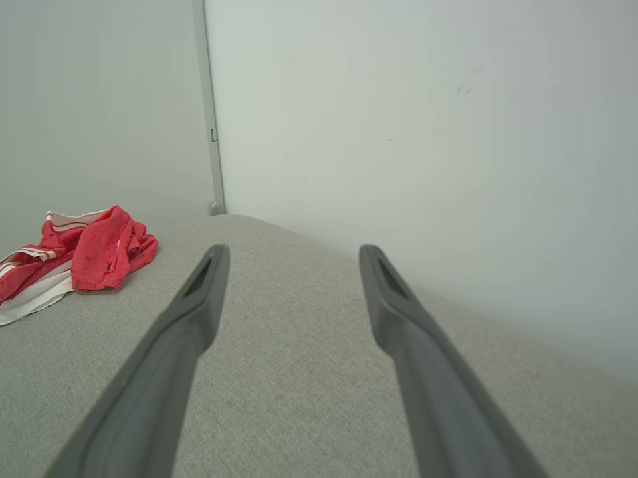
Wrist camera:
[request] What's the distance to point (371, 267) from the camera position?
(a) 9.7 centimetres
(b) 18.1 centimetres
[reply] a
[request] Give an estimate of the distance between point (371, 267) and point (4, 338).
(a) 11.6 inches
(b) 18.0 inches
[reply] b
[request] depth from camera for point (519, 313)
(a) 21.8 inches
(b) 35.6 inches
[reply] a
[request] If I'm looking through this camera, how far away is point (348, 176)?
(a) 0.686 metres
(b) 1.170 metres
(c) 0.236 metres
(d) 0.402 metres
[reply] a
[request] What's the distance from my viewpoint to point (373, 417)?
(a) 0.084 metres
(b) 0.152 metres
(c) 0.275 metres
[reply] c
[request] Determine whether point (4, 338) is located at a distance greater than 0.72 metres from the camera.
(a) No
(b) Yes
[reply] a
